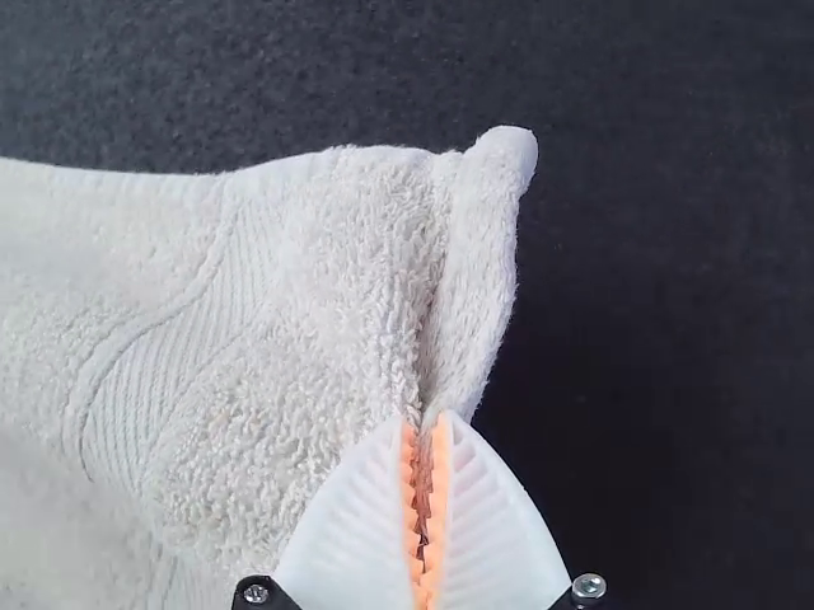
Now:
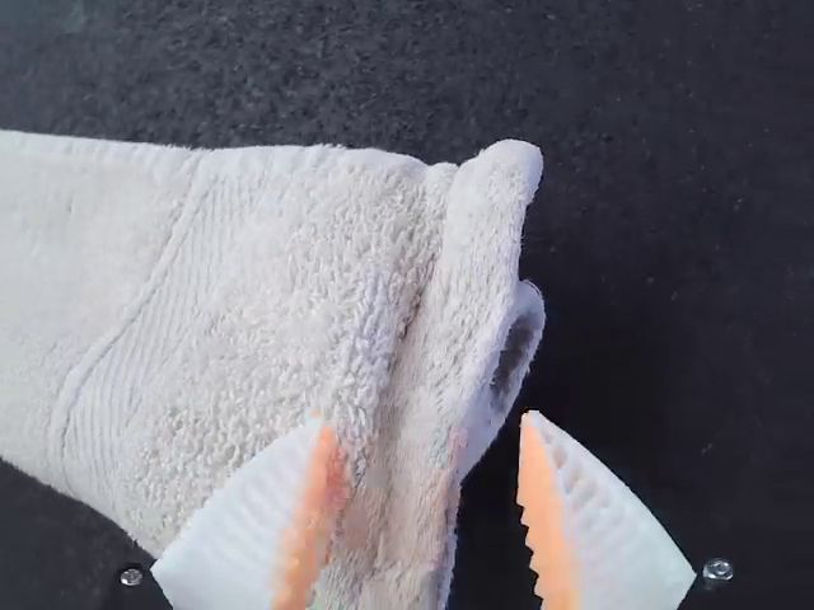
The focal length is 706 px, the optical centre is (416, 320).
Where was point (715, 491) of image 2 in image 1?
out of view
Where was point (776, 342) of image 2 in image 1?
out of view
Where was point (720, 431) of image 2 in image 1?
out of view
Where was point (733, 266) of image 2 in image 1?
out of view
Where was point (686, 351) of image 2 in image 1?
out of view
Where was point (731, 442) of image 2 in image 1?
out of view
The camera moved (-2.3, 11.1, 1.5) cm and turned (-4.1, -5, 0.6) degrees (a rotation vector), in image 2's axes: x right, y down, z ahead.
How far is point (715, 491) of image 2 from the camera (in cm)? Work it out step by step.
Same point in image 1: out of view, so can't triangulate
Depth: about 13.6 cm
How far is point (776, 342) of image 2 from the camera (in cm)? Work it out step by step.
Same point in image 1: out of view, so can't triangulate
Depth: about 13.5 cm
